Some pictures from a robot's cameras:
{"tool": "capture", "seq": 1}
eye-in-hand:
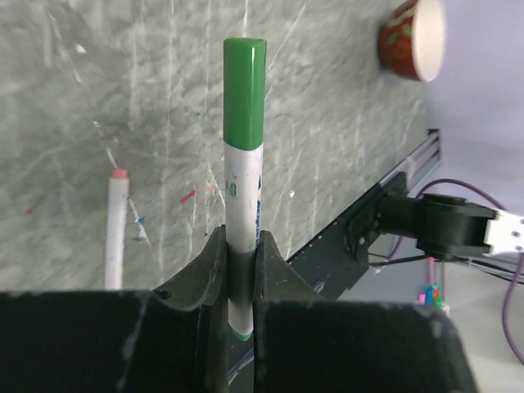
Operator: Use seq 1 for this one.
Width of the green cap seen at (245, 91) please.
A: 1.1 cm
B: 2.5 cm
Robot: A
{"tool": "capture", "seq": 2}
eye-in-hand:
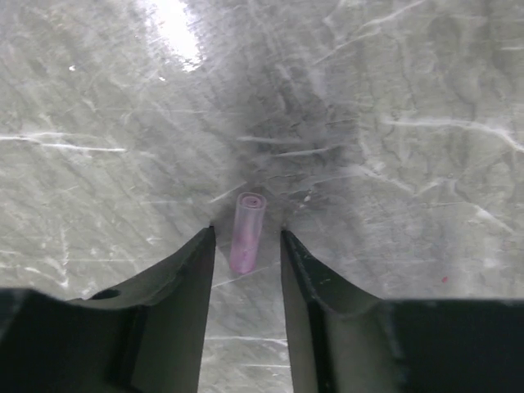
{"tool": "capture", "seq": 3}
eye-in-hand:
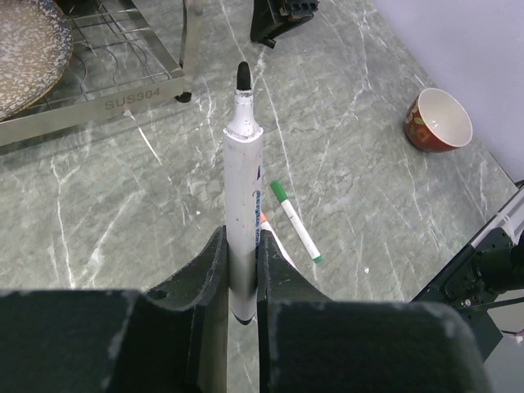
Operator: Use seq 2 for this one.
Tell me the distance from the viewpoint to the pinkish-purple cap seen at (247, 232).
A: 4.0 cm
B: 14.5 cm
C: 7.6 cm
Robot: B
